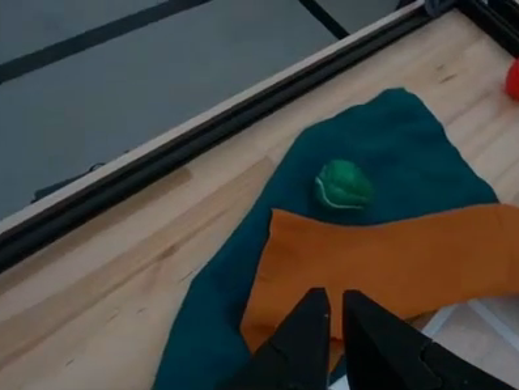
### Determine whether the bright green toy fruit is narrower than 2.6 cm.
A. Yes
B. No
B

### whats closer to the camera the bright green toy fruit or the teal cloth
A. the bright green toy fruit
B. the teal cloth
A

